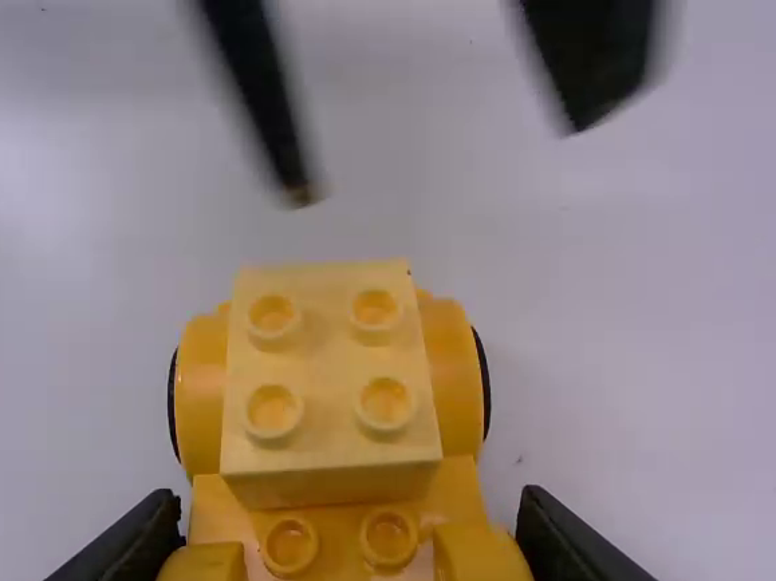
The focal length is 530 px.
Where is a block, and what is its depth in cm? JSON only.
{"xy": [330, 415], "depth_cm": 7.5}
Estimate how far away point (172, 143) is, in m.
0.190
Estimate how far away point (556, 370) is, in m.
0.128
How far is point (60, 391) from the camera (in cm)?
12.9
